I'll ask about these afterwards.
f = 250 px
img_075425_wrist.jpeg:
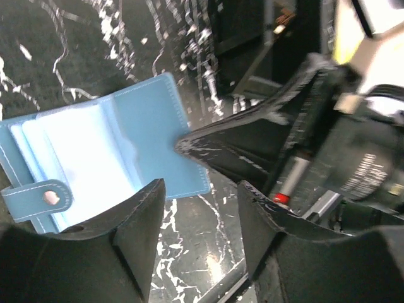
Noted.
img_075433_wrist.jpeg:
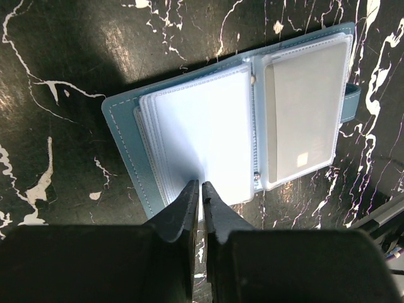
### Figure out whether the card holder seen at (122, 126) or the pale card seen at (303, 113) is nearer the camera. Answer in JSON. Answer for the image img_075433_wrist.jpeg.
{"result": "card holder"}

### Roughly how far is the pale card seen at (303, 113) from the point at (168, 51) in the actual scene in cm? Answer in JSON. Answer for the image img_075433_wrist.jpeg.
{"result_cm": 9.1}

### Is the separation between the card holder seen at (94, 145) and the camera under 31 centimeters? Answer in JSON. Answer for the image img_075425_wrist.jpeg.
{"result": true}

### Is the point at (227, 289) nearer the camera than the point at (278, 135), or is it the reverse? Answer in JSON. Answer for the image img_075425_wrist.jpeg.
{"result": "point at (278, 135)"}

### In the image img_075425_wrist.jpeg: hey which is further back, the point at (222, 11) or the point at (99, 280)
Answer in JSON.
{"result": "point at (222, 11)"}

